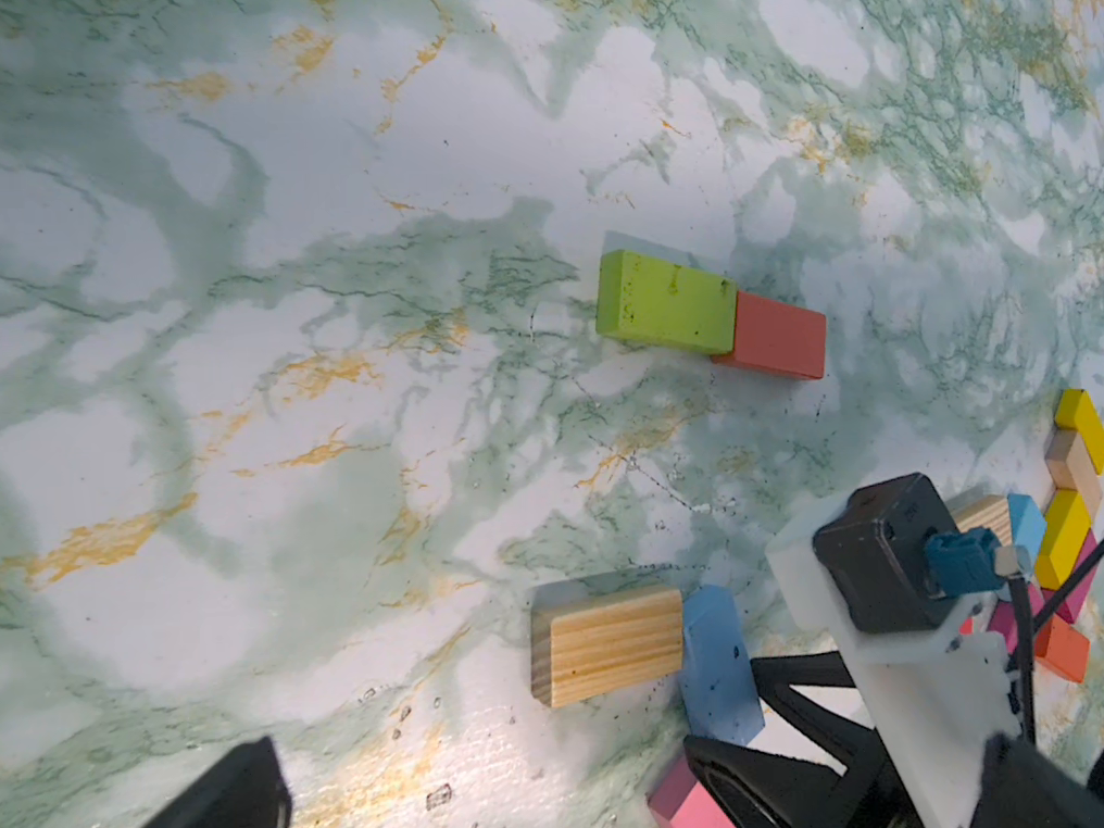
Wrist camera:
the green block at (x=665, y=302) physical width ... 3.0 cm
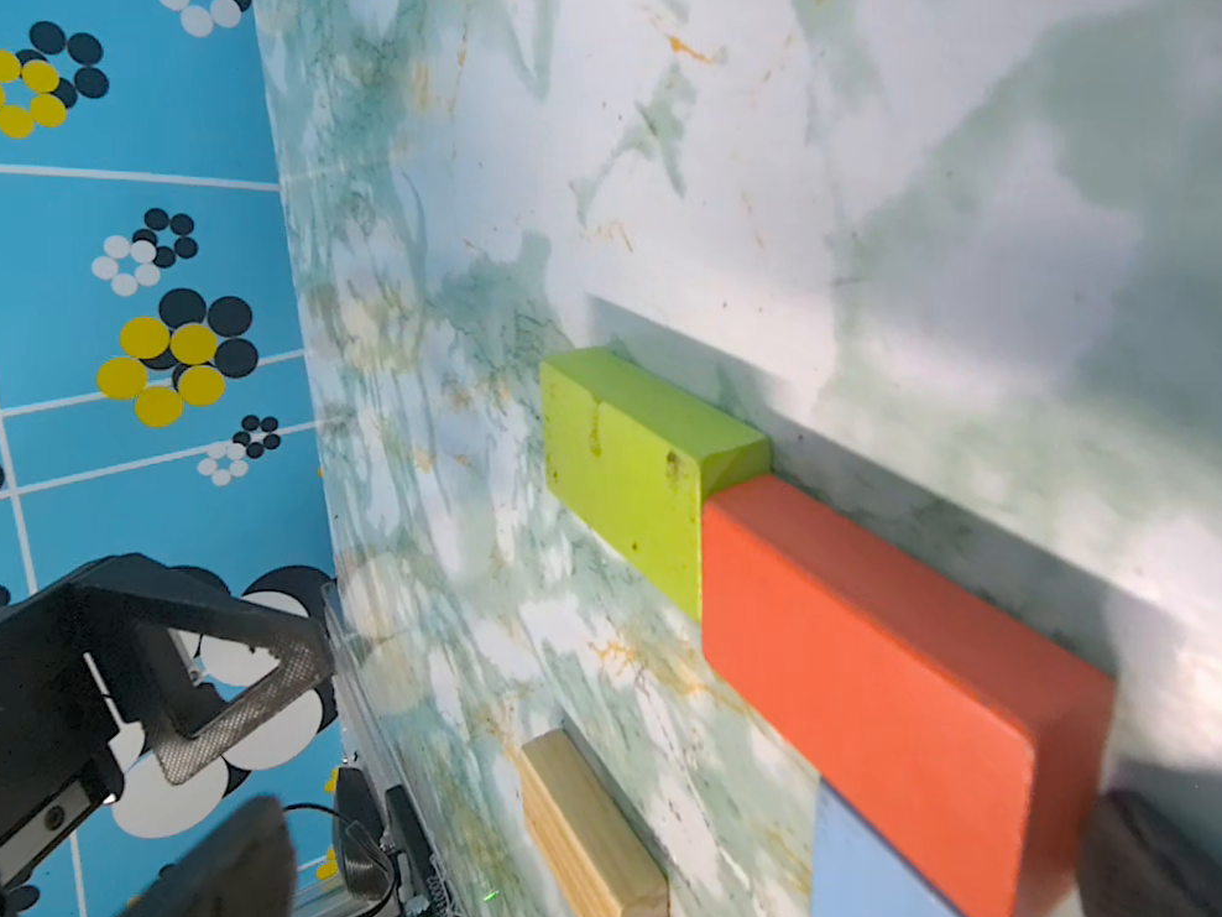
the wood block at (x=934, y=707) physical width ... 3.1 cm
